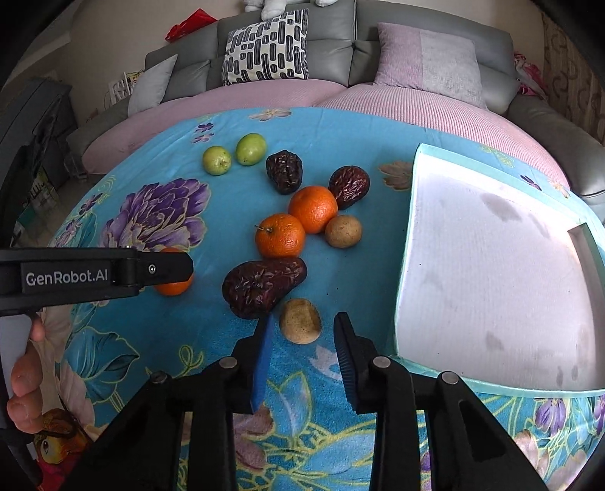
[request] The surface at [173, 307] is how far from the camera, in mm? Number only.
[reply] 147
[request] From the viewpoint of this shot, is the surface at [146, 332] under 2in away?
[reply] no
